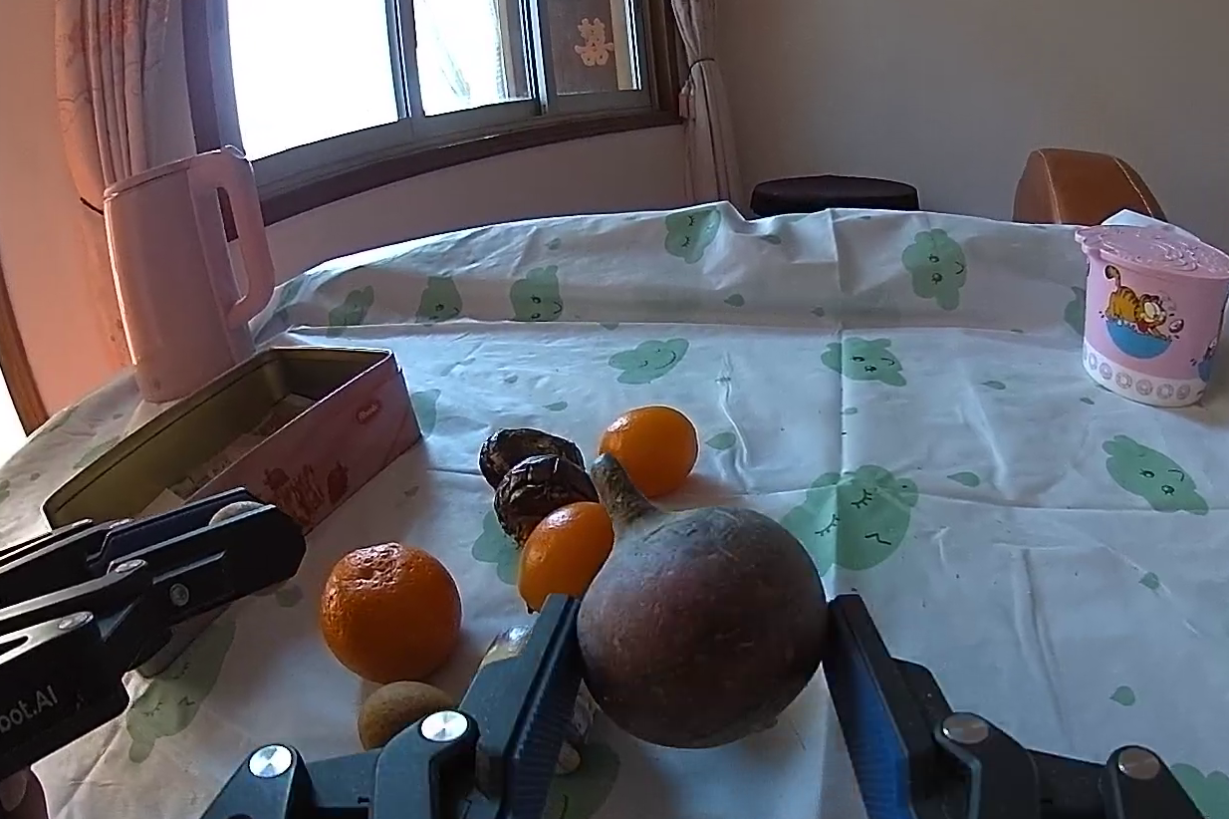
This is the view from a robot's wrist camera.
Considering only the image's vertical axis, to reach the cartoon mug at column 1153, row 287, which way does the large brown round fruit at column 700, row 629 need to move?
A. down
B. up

B

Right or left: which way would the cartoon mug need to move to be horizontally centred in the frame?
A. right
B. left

B

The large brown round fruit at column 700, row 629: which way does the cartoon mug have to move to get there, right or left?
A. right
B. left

B

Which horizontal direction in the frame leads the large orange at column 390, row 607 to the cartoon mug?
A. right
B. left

A

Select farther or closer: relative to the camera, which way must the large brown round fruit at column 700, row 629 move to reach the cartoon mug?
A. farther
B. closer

A

